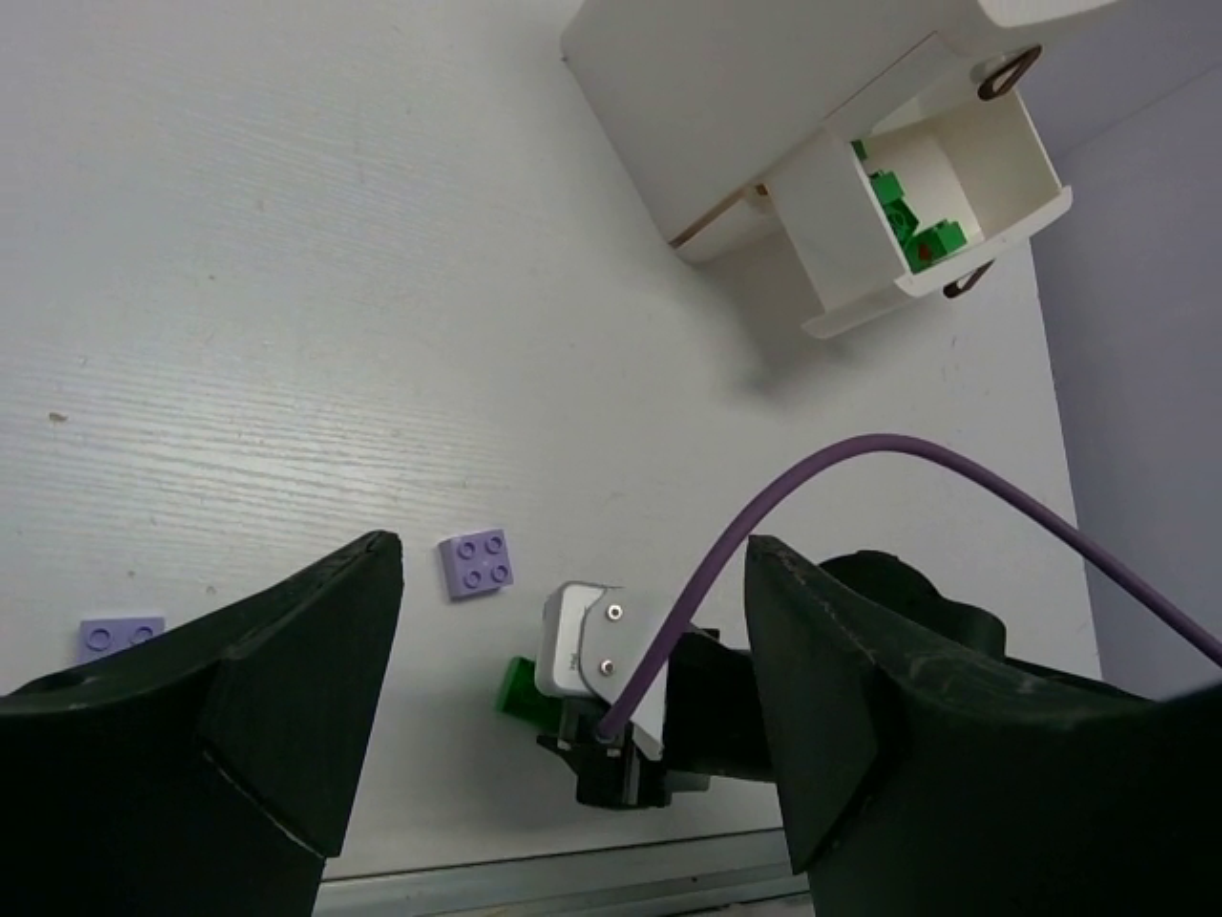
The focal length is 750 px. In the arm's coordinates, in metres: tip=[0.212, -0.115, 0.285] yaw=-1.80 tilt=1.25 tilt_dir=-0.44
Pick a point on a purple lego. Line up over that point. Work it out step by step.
Purple lego: at (478, 568)
Spot straight below the gripper: (299, 638)
Error right in the image ~ 0.084 m
Error up in the image ~ 0.040 m
Image right, in the arm's axes = (cos(yaw), sin(yaw)) = (cos(-1.80), sin(-1.80)) = (-0.227, -0.974)
Image up, in the arm's axes = (-sin(yaw), cos(yaw)) = (0.974, -0.227)
Move = error right * image right + error up * image up = 0.084 * (-0.227, -0.974) + 0.040 * (0.974, -0.227) = (0.020, -0.091) m
Goal = tip + move = (0.212, -0.115) + (0.020, -0.091) = (0.232, -0.206) m
Length of the move = sqrt(0.020**2 + (-0.091)**2) = 0.093 m
Lined up already (within 0.02 m)? 0.093 >= 0.02, so no
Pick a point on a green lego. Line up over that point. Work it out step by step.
Green lego: at (520, 698)
Spot straight below the gripper: (299, 638)
Error right in the image ~ 0.115 m
Error up in the image ~ -0.028 m
Image right, in the arm's axes = (cos(yaw), sin(yaw)) = (cos(-1.80), sin(-1.80)) = (-0.227, -0.974)
Image up, in the arm's axes = (-sin(yaw), cos(yaw)) = (0.974, -0.227)
Move = error right * image right + error up * image up = 0.115 * (-0.227, -0.974) + (-0.028) * (0.974, -0.227) = (-0.053, -0.106) m
Goal = tip + move = (0.212, -0.115) + (-0.053, -0.106) = (0.159, -0.221) m
Length of the move = sqrt((-0.053)**2 + (-0.106)**2) = 0.119 m
Lined up already (within 0.02 m)? 0.119 >= 0.02, so no
